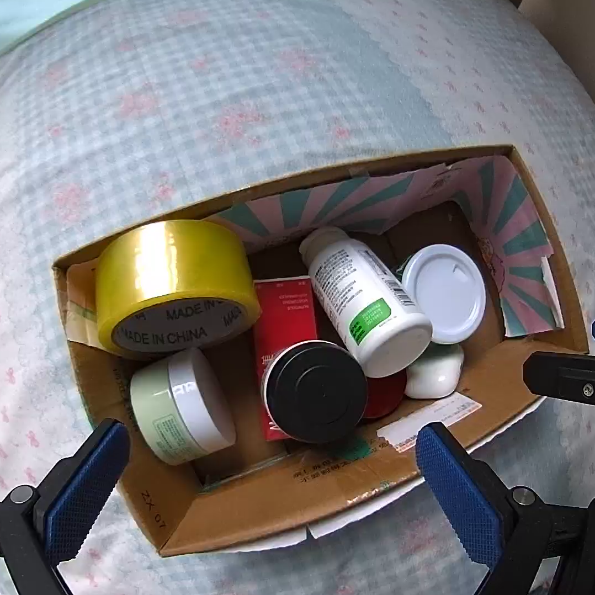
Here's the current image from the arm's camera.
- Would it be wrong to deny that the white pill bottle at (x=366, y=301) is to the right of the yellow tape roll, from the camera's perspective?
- Yes.
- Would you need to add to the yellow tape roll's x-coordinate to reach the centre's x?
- Yes.
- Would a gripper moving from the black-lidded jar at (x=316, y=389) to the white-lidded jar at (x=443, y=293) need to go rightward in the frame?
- Yes.
